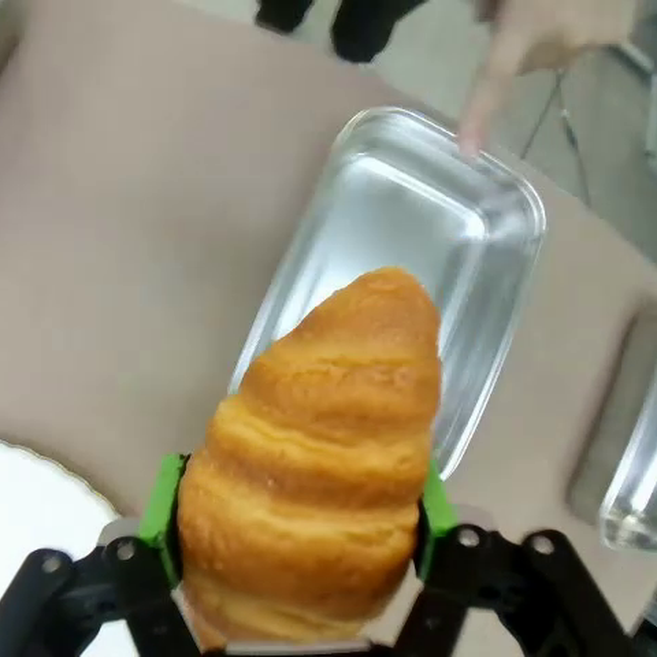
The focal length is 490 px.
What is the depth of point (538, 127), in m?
1.226
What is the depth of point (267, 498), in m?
0.109
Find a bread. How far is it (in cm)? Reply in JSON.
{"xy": [303, 485], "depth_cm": 10.7}
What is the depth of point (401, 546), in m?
0.107
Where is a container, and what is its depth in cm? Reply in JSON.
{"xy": [400, 201], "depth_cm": 28.8}
